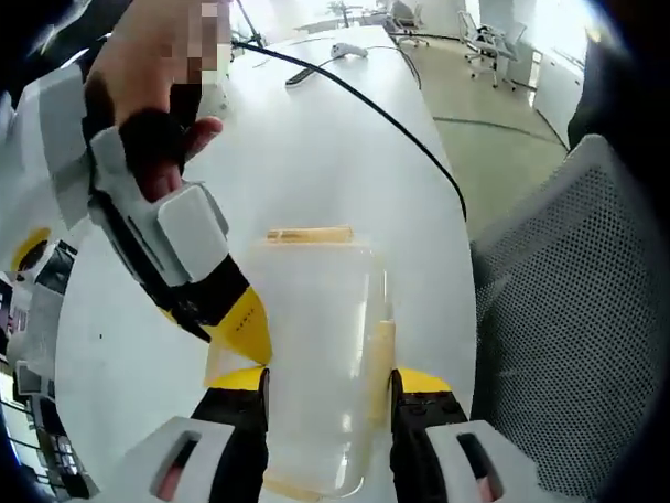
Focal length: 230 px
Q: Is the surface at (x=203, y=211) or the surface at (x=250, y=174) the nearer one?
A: The surface at (x=203, y=211) is closest.
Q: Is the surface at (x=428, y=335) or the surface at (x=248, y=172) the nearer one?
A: The surface at (x=428, y=335) is closest.
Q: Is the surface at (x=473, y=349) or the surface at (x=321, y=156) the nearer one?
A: The surface at (x=473, y=349) is closest.
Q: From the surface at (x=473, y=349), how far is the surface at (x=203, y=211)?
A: About 214 millimeters, straight-line.
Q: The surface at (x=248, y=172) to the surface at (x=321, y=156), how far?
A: Approximately 123 millimeters.
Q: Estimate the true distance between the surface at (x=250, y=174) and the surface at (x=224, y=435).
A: Close to 358 millimeters.
